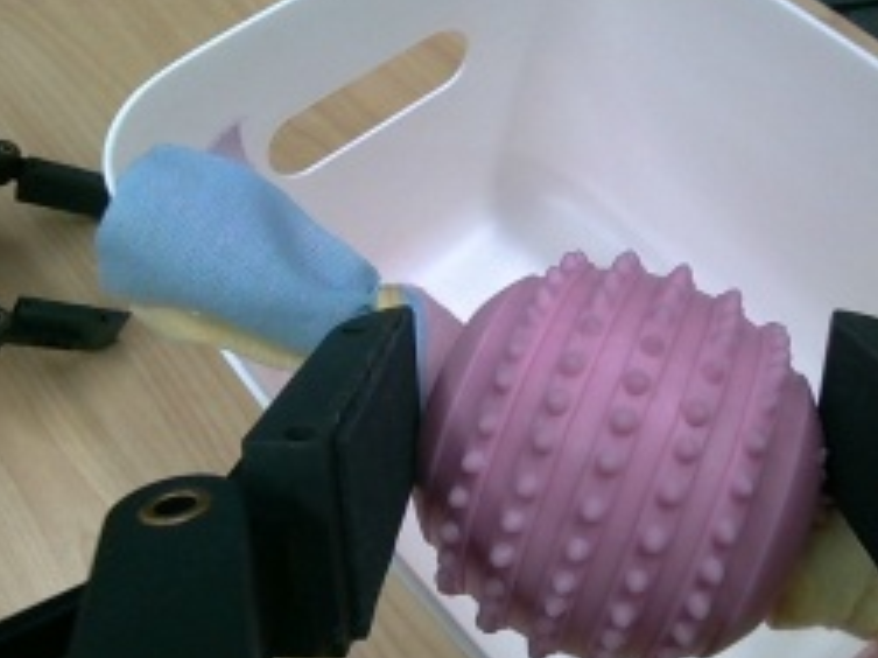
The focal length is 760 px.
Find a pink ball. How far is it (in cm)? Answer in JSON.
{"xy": [624, 432], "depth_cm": 8.8}
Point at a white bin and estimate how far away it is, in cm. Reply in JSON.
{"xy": [659, 120], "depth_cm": 29.4}
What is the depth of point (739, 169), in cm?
27.9
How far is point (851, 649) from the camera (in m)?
0.27
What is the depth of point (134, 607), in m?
0.06
